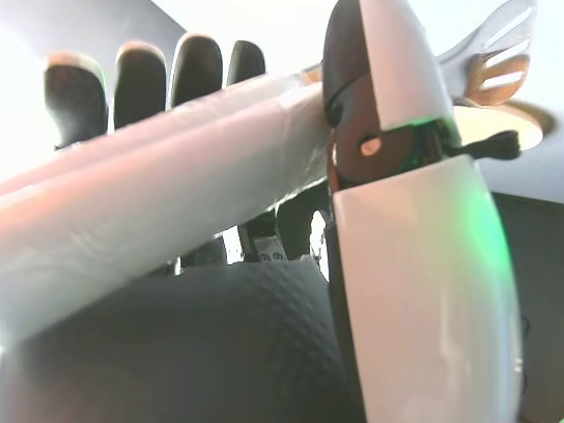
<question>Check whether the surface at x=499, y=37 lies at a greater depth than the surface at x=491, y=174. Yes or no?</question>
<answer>no</answer>
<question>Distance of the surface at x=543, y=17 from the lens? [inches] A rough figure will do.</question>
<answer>7 in</answer>
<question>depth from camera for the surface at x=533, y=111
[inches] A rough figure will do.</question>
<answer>12 in</answer>
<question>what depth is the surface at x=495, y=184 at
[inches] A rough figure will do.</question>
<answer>24 in</answer>
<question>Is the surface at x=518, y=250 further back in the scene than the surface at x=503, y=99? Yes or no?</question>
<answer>yes</answer>
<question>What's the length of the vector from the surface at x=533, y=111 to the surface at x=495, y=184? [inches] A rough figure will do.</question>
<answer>14 in</answer>
